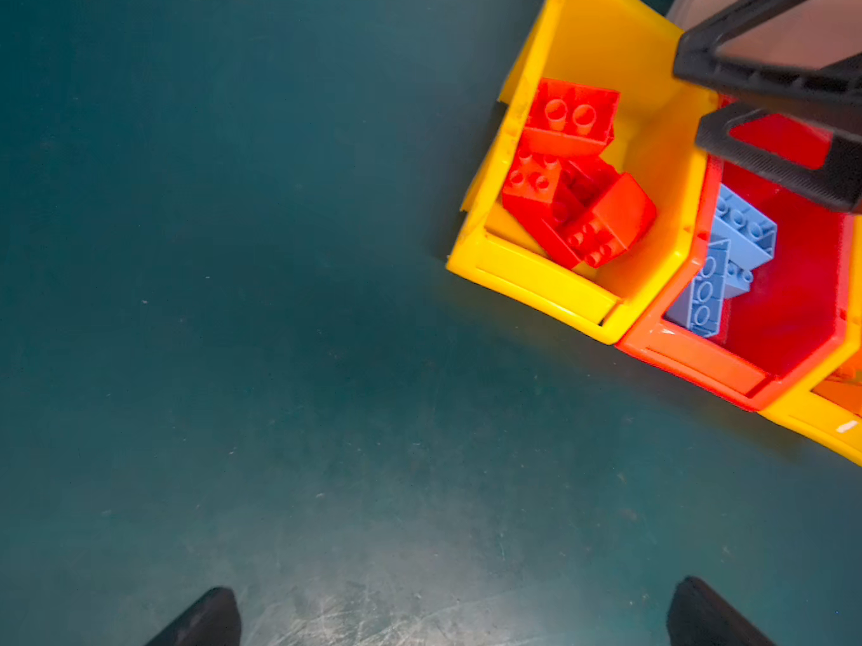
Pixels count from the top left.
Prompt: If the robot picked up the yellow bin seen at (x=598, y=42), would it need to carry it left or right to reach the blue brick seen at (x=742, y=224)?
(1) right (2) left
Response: (1) right

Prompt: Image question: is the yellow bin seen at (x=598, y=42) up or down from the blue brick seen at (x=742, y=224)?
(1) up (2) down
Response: (1) up

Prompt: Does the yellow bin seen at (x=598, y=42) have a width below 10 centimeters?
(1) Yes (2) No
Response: (2) No

